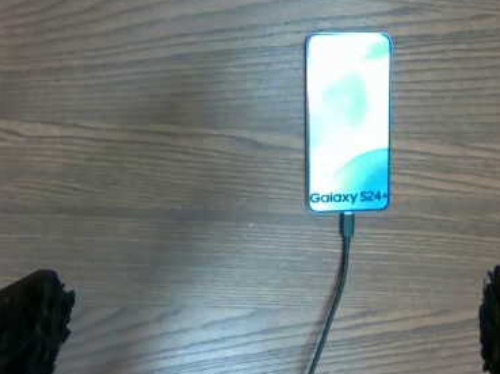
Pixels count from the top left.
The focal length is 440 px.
Before I do anything, I need to know how wide the phone at (347, 56) is. Give it in cm.

7.4

How long is the phone at (347, 56), as best you can tell, in cm?

15.8

